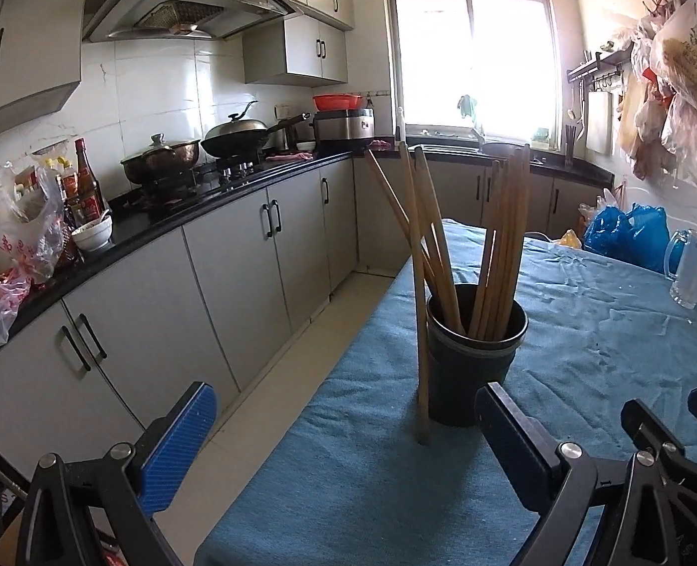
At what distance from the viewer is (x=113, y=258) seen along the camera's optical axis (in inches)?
22.01

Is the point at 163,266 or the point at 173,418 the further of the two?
the point at 163,266

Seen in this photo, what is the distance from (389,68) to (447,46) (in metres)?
0.455

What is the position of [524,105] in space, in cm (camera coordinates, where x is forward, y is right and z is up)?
(154.2, 116.3, 119.5)

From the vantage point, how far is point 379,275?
1.917 metres

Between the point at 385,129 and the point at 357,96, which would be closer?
the point at 357,96

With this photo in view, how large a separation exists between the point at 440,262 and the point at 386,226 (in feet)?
5.153

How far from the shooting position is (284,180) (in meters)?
1.120

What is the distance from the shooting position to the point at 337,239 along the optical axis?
1634 millimetres

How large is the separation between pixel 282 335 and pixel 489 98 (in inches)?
76.99

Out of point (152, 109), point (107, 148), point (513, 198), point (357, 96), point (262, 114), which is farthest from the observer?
point (357, 96)

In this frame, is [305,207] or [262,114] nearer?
[305,207]

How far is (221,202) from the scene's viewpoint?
0.859 meters

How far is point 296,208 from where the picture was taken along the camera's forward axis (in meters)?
1.240

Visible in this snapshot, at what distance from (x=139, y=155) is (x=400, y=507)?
3.555ft

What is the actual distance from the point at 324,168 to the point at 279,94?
0.823m

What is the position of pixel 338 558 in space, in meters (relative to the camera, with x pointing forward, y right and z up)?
(0.142, -0.006, -0.183)

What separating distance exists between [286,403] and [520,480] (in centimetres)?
114.7

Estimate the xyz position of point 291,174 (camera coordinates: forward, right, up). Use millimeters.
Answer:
(1157, -225, 433)

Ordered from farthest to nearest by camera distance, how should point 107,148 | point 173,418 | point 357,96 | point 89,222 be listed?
point 357,96 → point 107,148 → point 89,222 → point 173,418

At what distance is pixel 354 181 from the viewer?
1691 mm

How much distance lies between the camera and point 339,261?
67.40 inches

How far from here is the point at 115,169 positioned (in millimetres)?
900
